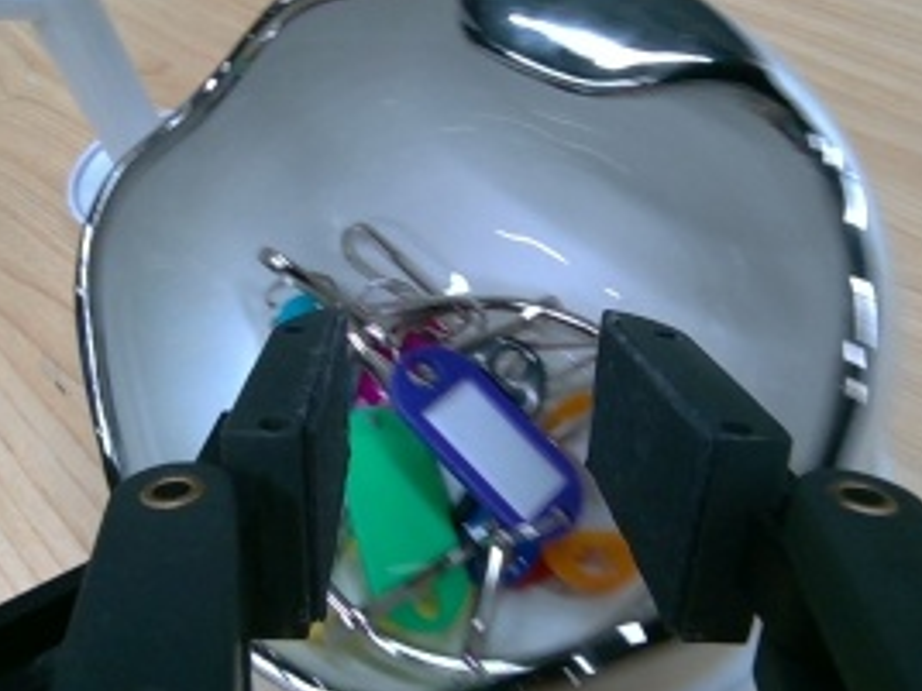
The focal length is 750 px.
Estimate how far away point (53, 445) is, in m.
0.21
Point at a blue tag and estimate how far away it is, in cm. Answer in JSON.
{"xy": [483, 438], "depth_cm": 14.6}
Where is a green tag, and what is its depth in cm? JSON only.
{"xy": [397, 496], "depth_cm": 14.9}
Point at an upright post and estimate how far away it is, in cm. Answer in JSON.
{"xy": [70, 22], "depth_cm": 19.1}
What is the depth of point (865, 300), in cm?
9.0
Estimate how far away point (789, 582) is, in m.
0.07
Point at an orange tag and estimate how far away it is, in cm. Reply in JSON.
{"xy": [590, 558], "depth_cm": 14.8}
